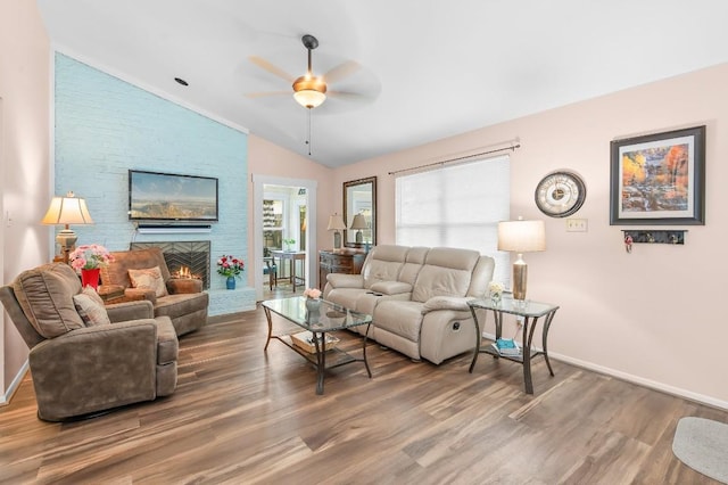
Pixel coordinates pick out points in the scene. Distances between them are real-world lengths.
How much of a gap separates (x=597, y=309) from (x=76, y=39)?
240 inches

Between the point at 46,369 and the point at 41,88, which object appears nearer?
the point at 46,369

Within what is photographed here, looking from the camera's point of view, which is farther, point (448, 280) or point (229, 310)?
point (229, 310)

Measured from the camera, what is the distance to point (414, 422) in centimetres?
226

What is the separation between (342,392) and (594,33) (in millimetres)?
3159

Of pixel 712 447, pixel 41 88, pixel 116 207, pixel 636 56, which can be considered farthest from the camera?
pixel 116 207

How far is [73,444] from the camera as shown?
201 centimetres

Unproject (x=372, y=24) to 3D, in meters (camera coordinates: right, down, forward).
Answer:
(0.07, -1.71, 2.67)

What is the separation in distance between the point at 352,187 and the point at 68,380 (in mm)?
4643

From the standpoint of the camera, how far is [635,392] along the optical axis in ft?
8.89

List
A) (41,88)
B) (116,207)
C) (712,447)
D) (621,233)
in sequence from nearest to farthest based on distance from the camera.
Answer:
(712,447) < (621,233) < (41,88) < (116,207)

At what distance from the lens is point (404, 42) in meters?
2.81

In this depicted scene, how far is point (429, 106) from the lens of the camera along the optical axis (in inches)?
146

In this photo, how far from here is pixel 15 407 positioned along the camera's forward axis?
7.94 ft

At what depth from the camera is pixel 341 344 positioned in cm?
384

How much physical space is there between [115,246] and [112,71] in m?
2.26

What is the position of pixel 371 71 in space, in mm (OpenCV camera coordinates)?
(71, -1649, 3287)

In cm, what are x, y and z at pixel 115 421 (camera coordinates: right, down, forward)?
(-165, 119, 226)

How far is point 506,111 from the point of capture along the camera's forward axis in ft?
11.6

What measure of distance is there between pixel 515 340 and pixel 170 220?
4784 millimetres

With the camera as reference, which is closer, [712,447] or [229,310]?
[712,447]

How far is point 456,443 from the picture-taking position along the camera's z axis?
205 centimetres

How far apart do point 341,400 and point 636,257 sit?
2.68 m
